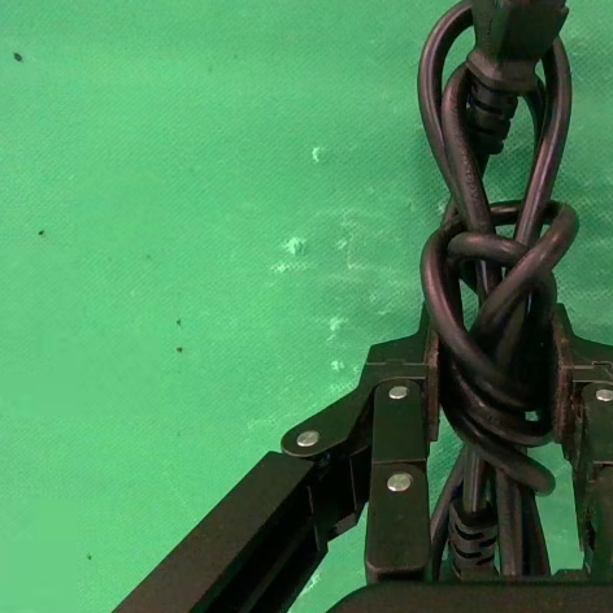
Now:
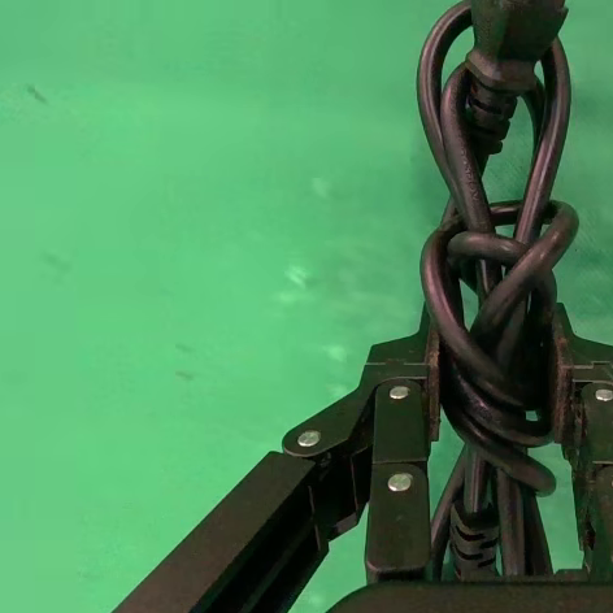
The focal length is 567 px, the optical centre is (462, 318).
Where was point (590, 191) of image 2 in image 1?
[596, 156]
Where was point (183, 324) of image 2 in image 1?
[176, 295]
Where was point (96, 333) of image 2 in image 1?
[87, 305]
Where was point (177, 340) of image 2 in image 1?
[169, 313]
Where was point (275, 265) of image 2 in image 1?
[270, 234]
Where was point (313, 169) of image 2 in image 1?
[307, 134]
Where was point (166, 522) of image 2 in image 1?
[162, 498]
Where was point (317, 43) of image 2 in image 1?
out of view
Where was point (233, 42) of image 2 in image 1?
out of view
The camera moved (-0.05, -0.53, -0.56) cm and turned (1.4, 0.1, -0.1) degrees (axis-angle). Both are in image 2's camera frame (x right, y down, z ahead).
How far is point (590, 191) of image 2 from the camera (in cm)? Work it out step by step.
In image 1: (596, 156)
Lens distortion: small
With the camera's turn undone = (596, 156) rotated by (-1.4, -0.1, 0.1) degrees = (594, 171)
Shift in y = 171 - 191 = -20 px
Pixels from centre = 171 - 318 = -147 px
Depth = (focal length * move down - pixels from centre * move ahead) / shift = (567 * (-0.53) - (-147) * (-0.56)) / (-20) = (-300.51 - 82.32) / (-20) = -382.83 / (-20) = 19.1 cm
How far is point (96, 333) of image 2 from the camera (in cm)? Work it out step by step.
In image 1: (87, 305)
Lens distortion: small
With the camera's turn undone = (87, 305) rotated by (-1.4, -0.1, 0.1) degrees = (86, 318)
Shift in y = 318 - 333 = -15 px
Pixels from centre = 318 - 318 = 0 px
Depth = (focal length * move down - pixels from centre * move ahead) / shift = (567 * (-0.53) - 0 * (-0.56)) / (-15) = (-300.51 - 0) / (-15) = -300.51 / (-15) = 20.0 cm
